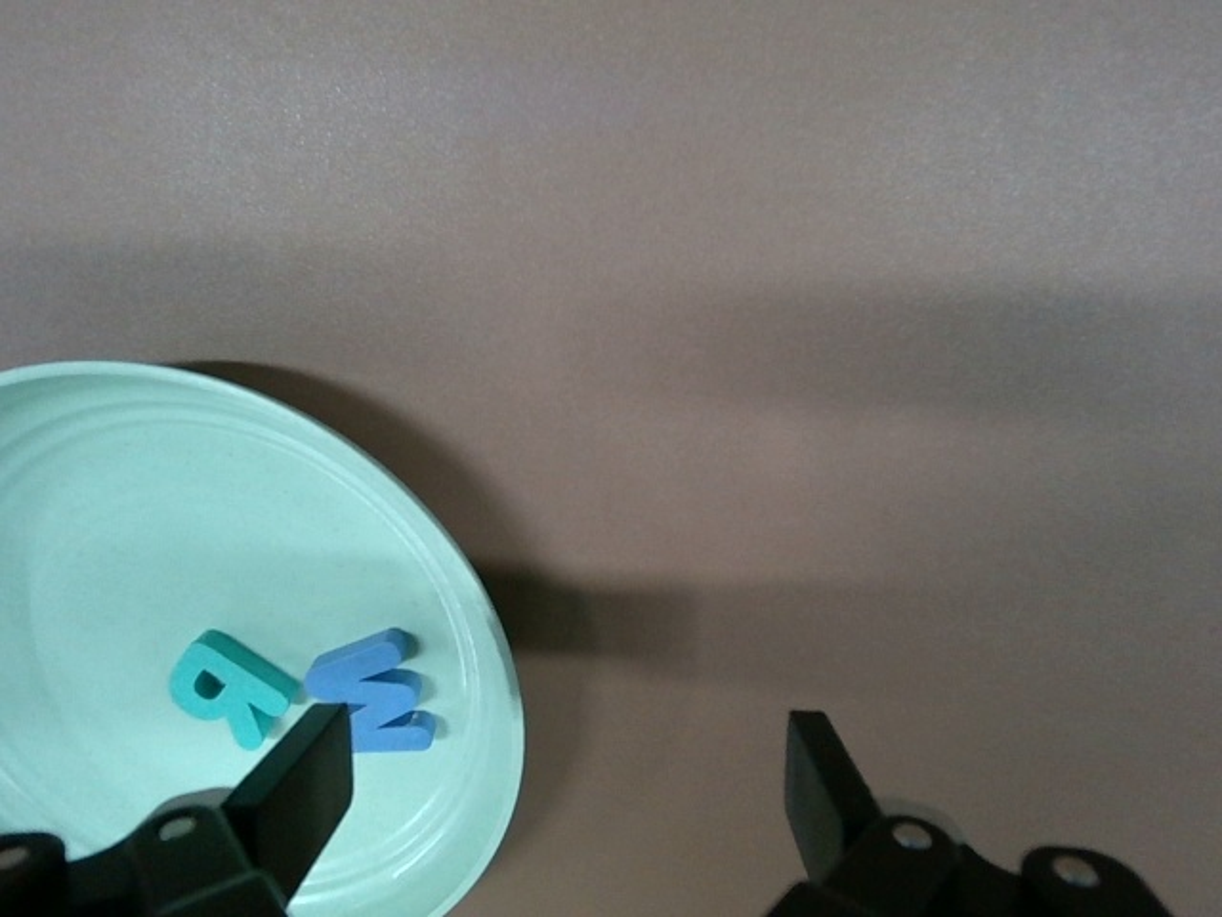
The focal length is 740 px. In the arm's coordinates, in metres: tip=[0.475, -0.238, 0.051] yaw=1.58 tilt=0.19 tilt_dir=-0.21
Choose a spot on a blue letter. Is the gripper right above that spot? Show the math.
Blue letter: at (373, 692)
Where the gripper would land: (589, 624)
Gap right in the picture ≈ -0.063 m
Gap up in the picture ≈ -0.015 m
Picture right, in the arm's axes = (cos(yaw), sin(yaw)) = (cos(1.58), sin(1.58)) = (-0.009, 1.000)
Picture up, in the arm's axes = (-sin(yaw), cos(yaw)) = (-1.000, -0.009)
Move = gap right × picture right + gap up × picture up = -0.063 × (-0.009, 1.000) + (-0.015) × (-1.000, -0.009) = (0.016, -0.063) m
New position = tip + move = (0.475, -0.238) + (0.016, -0.063) = (0.491, -0.301) m
Distance to move = √(0.016² + (-0.063)²) = 0.065 m
Lined up (within 0.02 m)? 0.065 ≥ 0.02, so no
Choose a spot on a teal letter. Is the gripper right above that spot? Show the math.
Teal letter: at (231, 688)
Where the gripper would land: (589, 624)
Gap right in the picture ≈ -0.105 m
Gap up in the picture ≈ -0.015 m
Picture right, in the arm's axes = (cos(yaw), sin(yaw)) = (cos(1.58), sin(1.58)) = (-0.009, 1.000)
Picture up, in the arm's axes = (-sin(yaw), cos(yaw)) = (-1.000, -0.009)
Move = gap right × picture right + gap up × picture up = -0.105 × (-0.009, 1.000) + (-0.015) × (-1.000, -0.009) = (0.016, -0.105) m
New position = tip + move = (0.475, -0.238) + (0.016, -0.105) = (0.491, -0.343) m
Distance to move = √(0.016² + (-0.105)²) = 0.106 m
Lined up (within 0.02 m)? 0.106 ≥ 0.02, so no
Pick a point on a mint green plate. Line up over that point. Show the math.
Mint green plate: at (117, 516)
Where the gripper would land: (589, 624)
Gap right in the picture ≈ -0.136 m
Gap up in the picture ≈ 0.036 m
Picture right, in the arm's axes = (cos(yaw), sin(yaw)) = (cos(1.58), sin(1.58)) = (-0.009, 1.000)
Picture up, in the arm's axes = (-sin(yaw), cos(yaw)) = (-1.000, -0.009)
Move = gap right × picture right + gap up × picture up = -0.136 × (-0.009, 1.000) + 0.036 × (-1.000, -0.009) = (-0.035, -0.136) m
New position = tip + move = (0.475, -0.238) + (-0.035, -0.136) = (0.440, -0.374) m
Distance to move = √((-0.035)² + (-0.136)²) = 0.140 m
Lined up to begin with (within 0.02 m)? 0.140 ≥ 0.02, so no
